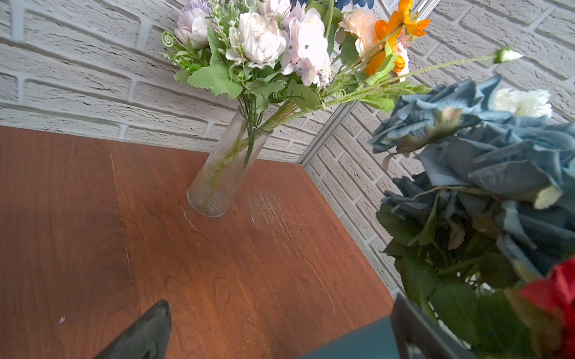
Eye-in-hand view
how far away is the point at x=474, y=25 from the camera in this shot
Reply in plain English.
Estimated at 22.4 inches.
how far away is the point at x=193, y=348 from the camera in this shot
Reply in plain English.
Estimated at 11.1 inches.
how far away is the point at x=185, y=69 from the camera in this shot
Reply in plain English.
Estimated at 10.1 inches.
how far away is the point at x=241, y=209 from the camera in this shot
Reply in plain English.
Estimated at 19.7 inches.
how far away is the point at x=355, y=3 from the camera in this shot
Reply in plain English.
Estimated at 14.3 inches.
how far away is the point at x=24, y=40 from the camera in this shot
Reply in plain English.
Estimated at 11.7 inches.
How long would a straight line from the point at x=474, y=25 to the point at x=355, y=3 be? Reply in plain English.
They're about 16.5 inches apart.
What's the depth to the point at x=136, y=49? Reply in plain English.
Around 14.6 inches.
